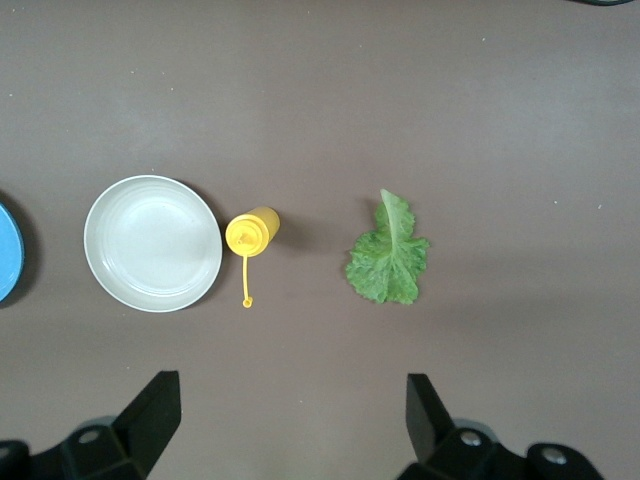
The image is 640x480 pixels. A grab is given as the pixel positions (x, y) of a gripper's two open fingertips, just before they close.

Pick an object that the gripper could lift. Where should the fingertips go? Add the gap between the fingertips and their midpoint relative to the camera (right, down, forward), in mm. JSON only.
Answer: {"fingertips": [[209, 243], [287, 244]], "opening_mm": 88, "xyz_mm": [-83, 3, 435]}

